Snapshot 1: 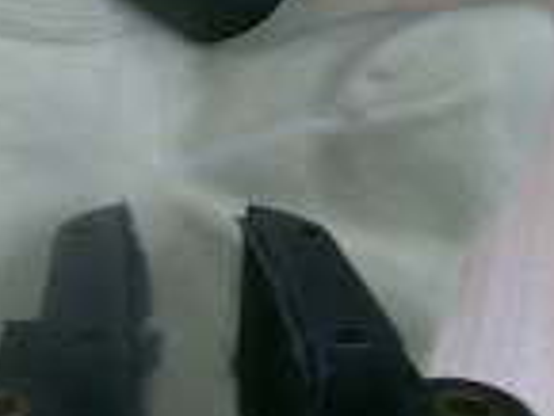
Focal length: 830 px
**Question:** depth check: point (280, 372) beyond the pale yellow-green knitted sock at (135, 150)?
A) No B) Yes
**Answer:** A

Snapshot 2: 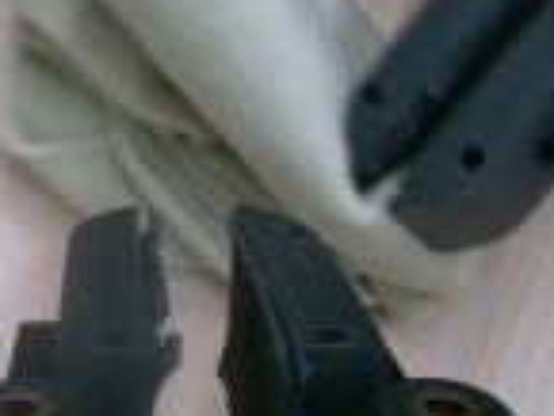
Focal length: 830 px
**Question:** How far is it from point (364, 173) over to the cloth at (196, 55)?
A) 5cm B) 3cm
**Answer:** B

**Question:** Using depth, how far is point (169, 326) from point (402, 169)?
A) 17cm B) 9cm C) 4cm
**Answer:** C

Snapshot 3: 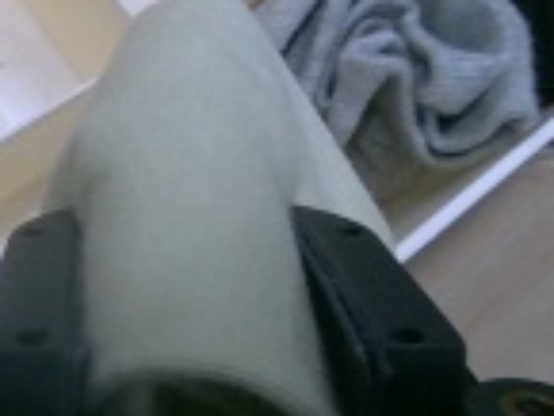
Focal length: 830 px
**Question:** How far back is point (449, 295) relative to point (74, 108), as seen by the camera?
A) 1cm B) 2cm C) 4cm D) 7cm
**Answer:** D

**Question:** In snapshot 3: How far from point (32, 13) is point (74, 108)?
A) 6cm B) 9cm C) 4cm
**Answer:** A

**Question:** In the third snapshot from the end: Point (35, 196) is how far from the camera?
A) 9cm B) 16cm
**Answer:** A

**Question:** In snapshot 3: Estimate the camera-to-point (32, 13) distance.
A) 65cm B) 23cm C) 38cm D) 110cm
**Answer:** B

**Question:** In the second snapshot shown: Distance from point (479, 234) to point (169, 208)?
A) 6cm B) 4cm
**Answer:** B

